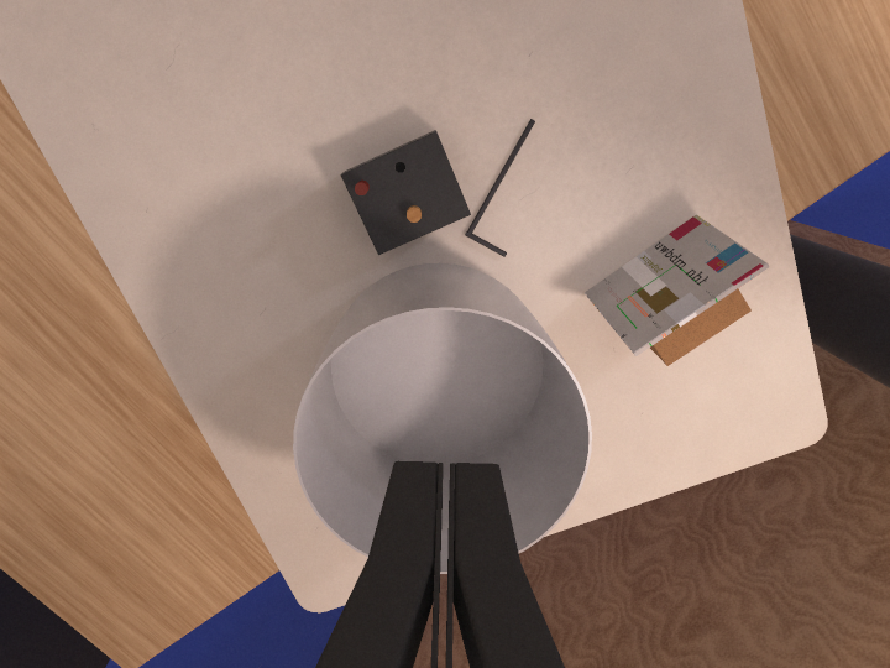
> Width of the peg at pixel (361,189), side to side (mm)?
8 millimetres
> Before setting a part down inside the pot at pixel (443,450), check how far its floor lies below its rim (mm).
114 millimetres
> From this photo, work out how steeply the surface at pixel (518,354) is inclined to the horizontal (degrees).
0 degrees
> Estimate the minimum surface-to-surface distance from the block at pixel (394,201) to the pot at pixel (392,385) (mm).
17 millimetres
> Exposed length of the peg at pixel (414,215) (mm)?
8 millimetres
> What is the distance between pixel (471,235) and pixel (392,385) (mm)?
119 millimetres
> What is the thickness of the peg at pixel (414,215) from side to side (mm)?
9 millimetres
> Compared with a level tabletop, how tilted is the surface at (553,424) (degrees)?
88 degrees
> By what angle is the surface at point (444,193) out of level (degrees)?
0 degrees
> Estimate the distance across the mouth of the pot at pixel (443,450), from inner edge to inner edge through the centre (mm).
158 millimetres
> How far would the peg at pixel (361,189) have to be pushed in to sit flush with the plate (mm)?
13 millimetres
